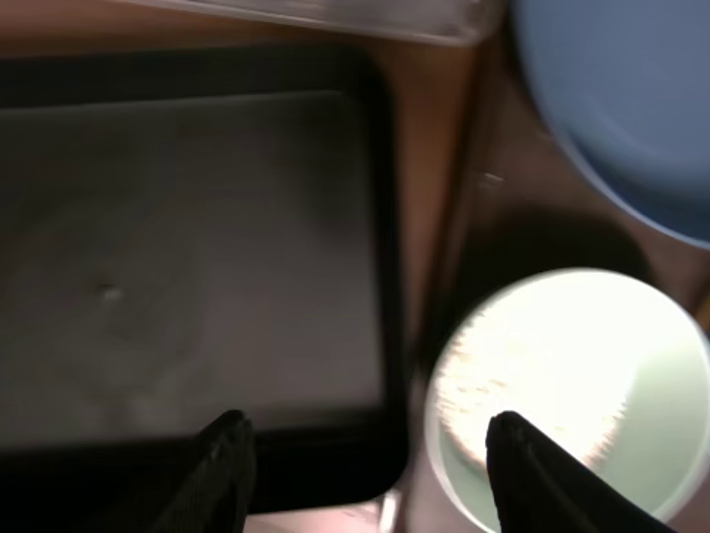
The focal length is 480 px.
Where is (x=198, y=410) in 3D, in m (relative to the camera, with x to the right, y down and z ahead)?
(-0.075, 0.070, 0.233)

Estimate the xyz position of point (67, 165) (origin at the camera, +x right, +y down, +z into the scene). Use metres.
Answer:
(-0.129, -0.046, 0.218)

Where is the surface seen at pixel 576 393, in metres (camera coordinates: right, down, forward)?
(0.107, 0.061, 0.227)

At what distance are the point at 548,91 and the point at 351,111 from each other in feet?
0.30

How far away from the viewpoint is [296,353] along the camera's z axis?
23.2 cm

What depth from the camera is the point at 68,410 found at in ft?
0.76

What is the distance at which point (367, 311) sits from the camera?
23.0 cm

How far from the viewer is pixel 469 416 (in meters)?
0.23

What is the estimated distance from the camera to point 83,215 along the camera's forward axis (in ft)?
0.72

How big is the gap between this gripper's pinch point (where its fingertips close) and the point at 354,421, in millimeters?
147

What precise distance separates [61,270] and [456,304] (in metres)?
0.18

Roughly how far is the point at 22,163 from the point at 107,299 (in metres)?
0.07

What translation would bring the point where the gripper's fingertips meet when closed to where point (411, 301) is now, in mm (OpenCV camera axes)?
(26, -17, 135)

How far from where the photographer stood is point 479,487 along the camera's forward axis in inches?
8.64

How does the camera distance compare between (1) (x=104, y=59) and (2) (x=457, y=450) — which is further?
(2) (x=457, y=450)

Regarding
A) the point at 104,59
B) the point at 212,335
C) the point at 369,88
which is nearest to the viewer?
the point at 104,59

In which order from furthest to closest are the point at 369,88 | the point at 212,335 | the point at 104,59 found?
the point at 212,335 > the point at 369,88 > the point at 104,59

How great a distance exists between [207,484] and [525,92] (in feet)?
0.69

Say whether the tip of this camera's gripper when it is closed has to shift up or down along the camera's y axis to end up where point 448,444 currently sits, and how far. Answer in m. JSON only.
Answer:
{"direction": "down", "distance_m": 0.049}

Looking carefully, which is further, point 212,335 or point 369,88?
point 212,335

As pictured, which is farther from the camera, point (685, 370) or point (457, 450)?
point (457, 450)

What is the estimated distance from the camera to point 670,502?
0.636 ft

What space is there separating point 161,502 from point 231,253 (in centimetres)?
16.8

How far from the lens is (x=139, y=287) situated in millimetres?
226

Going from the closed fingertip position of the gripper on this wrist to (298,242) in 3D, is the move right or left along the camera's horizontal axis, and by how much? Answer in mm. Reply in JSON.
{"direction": "left", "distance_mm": 28}

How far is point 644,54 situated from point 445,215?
119 millimetres

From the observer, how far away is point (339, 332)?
0.23 metres
